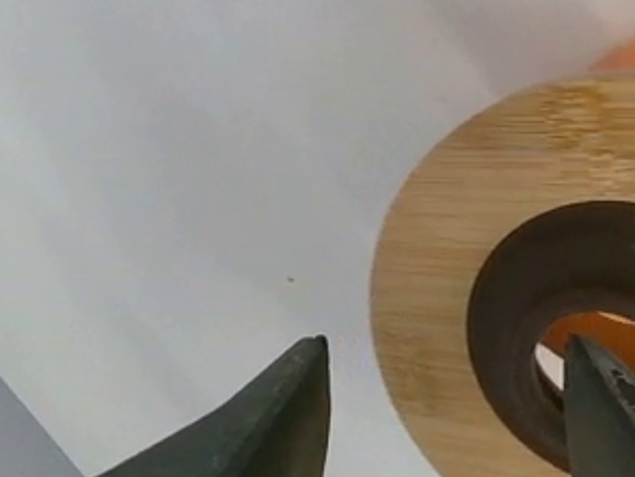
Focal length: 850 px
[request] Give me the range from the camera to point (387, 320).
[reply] 204 mm
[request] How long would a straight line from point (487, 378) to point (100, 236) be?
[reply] 300 mm
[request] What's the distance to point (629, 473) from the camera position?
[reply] 90 mm
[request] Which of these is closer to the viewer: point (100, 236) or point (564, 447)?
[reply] point (564, 447)
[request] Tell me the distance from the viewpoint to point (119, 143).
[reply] 422 mm
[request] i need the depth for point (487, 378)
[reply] 191 mm
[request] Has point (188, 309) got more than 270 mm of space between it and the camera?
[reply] yes
